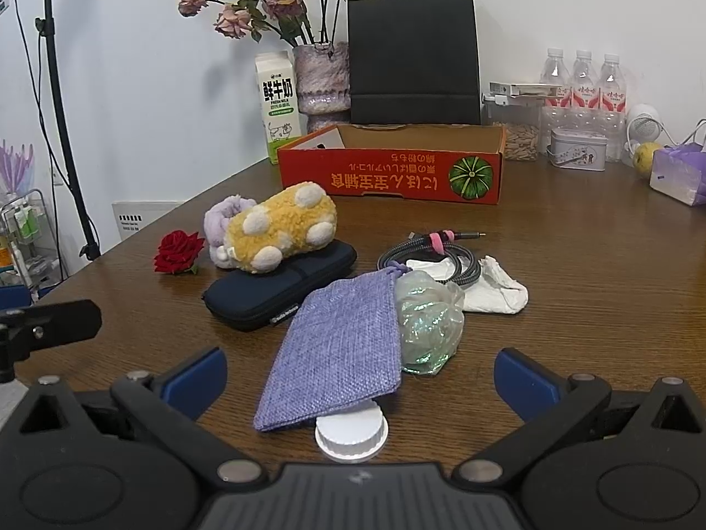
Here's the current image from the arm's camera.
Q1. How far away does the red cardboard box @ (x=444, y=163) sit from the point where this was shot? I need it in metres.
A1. Approx. 0.519 metres

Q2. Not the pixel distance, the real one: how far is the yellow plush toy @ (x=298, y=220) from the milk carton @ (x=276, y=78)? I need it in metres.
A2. Approx. 0.543 metres

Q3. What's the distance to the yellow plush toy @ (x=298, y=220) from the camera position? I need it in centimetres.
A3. Approx. 33.4 centimetres

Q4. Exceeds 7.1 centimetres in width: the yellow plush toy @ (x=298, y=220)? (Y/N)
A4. N

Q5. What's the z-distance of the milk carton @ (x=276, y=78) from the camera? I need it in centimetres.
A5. Approx. 75.5 centimetres

